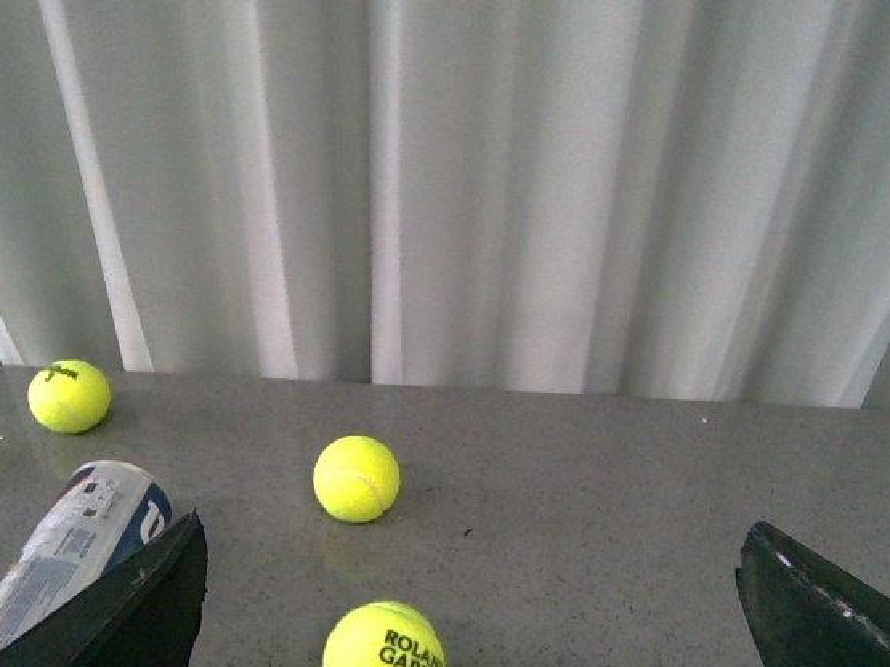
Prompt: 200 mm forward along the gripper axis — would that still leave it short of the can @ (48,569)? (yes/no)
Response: No

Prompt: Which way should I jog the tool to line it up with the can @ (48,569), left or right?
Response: Left

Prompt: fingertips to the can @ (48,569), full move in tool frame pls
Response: 203 mm left, 184 mm down, 171 mm forward

